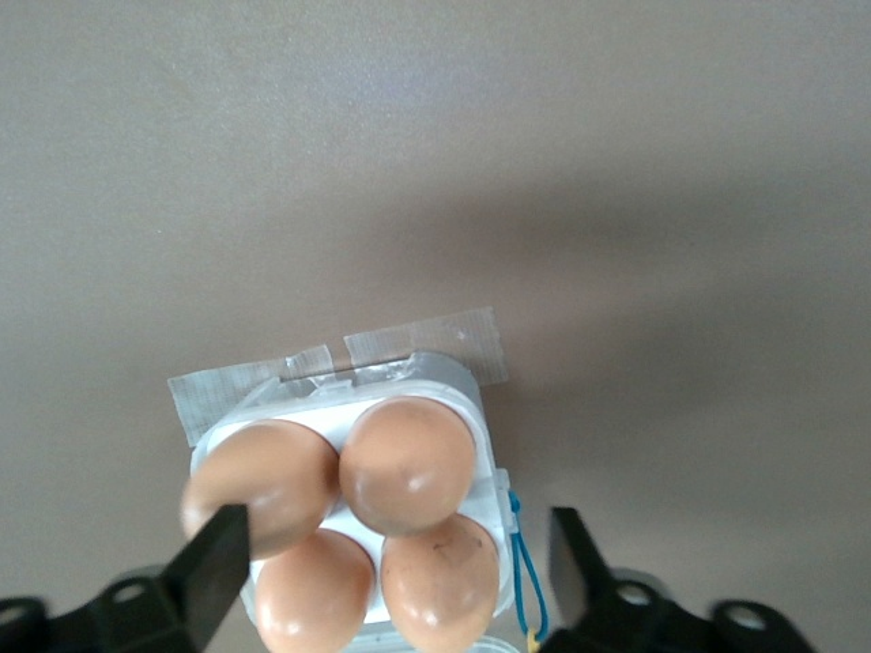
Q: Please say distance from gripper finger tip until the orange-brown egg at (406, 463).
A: roughly 0.030 meters
